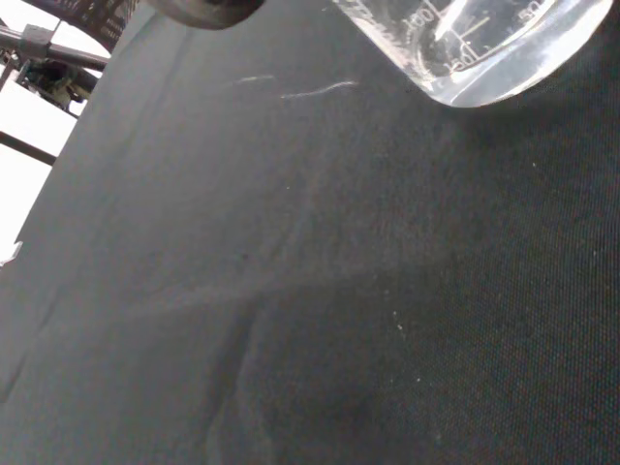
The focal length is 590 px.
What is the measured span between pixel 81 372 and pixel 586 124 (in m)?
0.260

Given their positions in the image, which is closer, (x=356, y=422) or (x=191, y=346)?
(x=356, y=422)

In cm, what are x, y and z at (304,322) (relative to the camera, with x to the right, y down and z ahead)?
(-0.3, 2.8, 18.7)

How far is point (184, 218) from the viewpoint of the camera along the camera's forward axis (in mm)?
301

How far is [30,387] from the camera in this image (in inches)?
13.68

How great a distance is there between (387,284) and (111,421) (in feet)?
0.493

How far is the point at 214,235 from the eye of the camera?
26.5cm

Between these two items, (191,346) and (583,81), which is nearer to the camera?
(583,81)

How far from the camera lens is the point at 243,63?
34.9 cm

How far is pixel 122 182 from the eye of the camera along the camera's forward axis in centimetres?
41.4

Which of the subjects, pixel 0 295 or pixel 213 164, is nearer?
pixel 213 164

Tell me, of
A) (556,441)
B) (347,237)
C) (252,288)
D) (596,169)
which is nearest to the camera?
(556,441)

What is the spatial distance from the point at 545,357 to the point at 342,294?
70 millimetres

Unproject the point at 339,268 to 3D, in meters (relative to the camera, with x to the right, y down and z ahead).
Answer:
(0.009, 0.011, 0.187)

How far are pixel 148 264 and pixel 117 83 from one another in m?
0.349

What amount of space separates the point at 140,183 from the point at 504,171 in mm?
278

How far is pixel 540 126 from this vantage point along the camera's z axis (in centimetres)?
15.5

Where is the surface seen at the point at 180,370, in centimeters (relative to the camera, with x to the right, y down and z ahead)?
(-5.1, 5.3, 23.0)

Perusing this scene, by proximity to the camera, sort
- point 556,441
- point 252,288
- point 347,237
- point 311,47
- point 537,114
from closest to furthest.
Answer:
point 556,441 < point 537,114 < point 347,237 < point 252,288 < point 311,47

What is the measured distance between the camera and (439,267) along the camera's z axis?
0.156m

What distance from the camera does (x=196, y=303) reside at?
0.812 ft

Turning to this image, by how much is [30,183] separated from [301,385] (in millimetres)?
915

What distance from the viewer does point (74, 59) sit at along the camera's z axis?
0.745 meters
